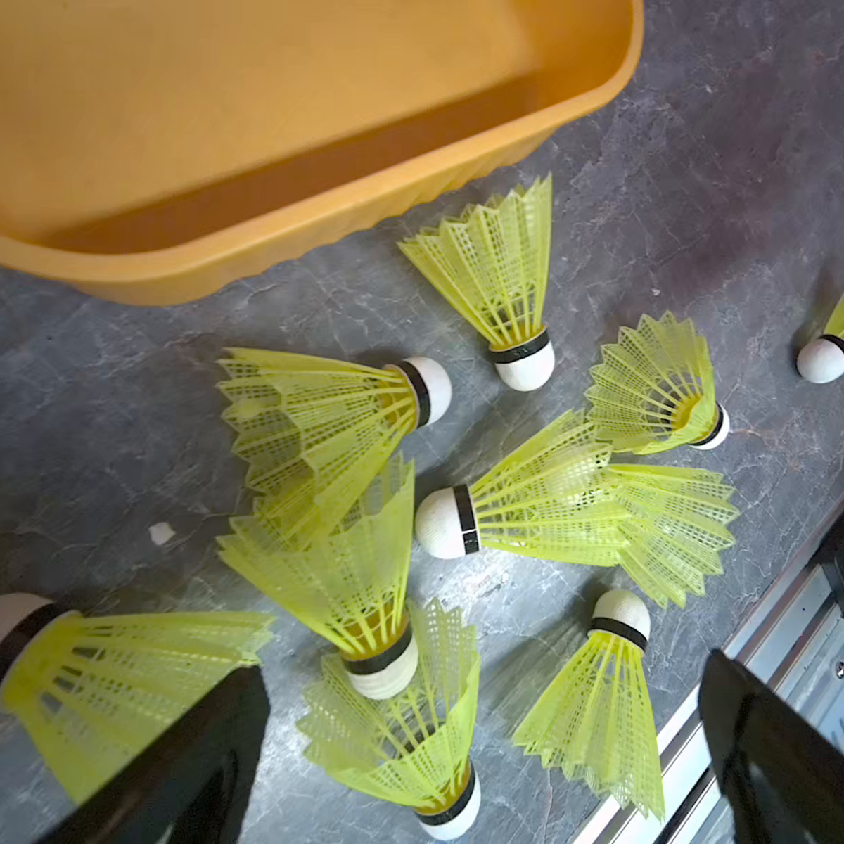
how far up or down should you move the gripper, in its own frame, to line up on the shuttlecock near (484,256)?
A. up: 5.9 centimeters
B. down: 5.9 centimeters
A. up: 5.9 centimeters
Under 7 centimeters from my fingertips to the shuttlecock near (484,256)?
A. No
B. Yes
A. No
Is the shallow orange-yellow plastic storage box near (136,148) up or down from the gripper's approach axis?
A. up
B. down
A. up
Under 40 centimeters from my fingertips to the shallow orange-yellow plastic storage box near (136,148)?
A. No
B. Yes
B. Yes
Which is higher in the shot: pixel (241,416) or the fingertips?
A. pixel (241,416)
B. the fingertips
A. pixel (241,416)
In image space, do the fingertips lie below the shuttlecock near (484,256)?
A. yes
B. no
A. yes
